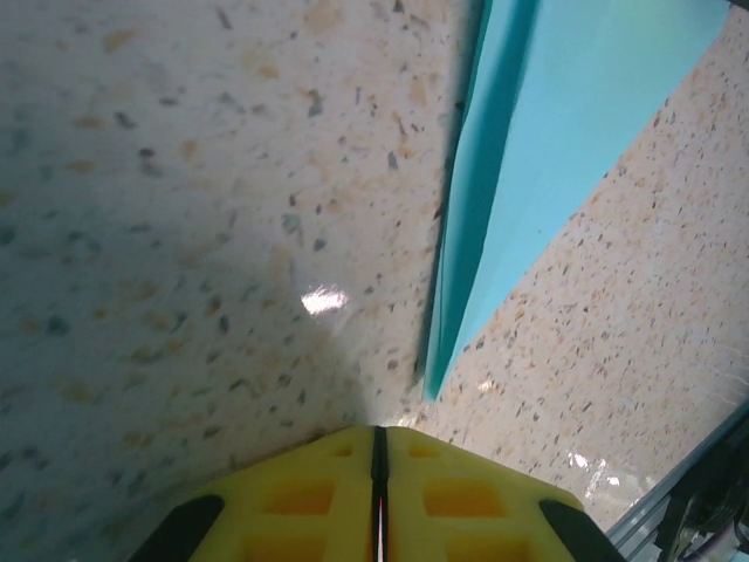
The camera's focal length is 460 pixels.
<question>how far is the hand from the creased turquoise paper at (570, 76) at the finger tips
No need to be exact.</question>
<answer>I estimate 3in.</answer>
